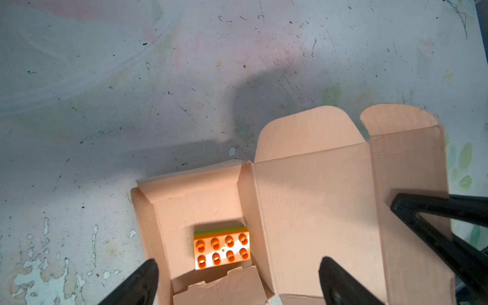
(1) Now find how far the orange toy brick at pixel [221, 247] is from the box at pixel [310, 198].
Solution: approximately 10.7 centimeters
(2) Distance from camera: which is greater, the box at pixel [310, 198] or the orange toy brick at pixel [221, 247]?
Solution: the orange toy brick
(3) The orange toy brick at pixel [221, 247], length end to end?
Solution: approximately 6.0 centimeters
